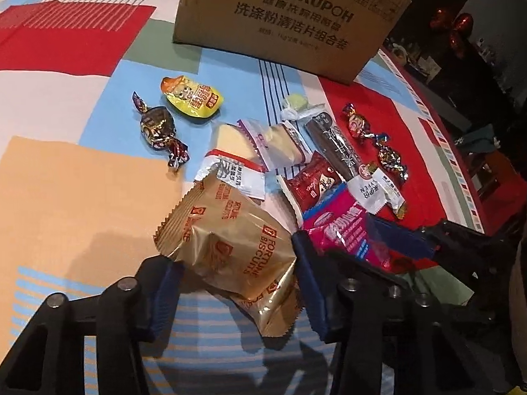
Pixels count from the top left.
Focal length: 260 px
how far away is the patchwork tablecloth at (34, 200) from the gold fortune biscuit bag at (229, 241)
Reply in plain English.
Best guess: 4 in.
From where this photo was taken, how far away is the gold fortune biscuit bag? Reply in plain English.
Its depth is about 4 in.
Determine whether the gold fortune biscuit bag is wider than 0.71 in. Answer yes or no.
Yes
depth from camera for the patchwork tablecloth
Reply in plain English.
I'd say 4 in.
